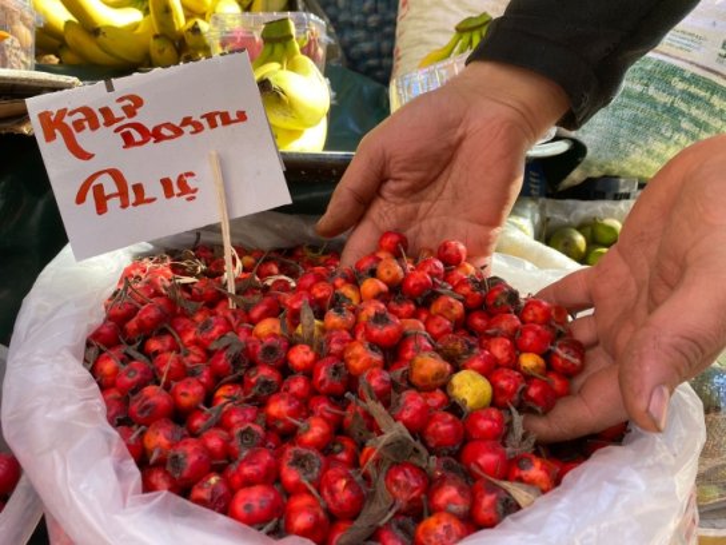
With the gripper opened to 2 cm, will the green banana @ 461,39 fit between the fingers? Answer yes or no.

no

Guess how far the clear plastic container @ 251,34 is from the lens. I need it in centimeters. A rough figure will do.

127 cm

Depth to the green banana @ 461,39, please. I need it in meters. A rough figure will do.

1.34 m

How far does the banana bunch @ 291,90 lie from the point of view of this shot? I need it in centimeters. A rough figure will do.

108 cm

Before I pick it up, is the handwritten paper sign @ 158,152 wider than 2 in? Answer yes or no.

yes

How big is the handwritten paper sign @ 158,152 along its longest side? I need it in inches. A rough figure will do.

7 in

